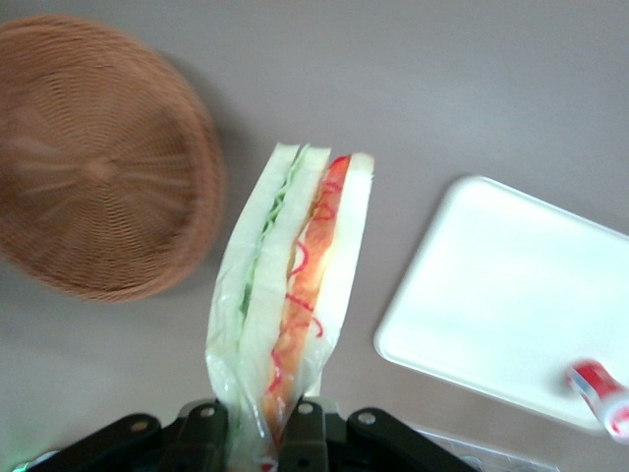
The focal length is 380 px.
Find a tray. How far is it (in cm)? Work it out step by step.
Position in the image: (511, 296)
Edge pixels: (498, 398), (564, 211)
Span in the image = √((564 - 498)² + (398 - 211)²) = 198 px
True span ≈ 26.8 cm
Distance = focal length · true span / span in the image = 380 · 26.8 / 198 = 51.4 cm
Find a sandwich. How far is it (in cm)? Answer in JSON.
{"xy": [292, 296], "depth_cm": 12.6}
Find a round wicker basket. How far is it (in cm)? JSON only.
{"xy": [93, 158], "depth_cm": 41.6}
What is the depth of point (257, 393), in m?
0.115
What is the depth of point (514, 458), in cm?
56.2
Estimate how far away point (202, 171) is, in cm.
40.2
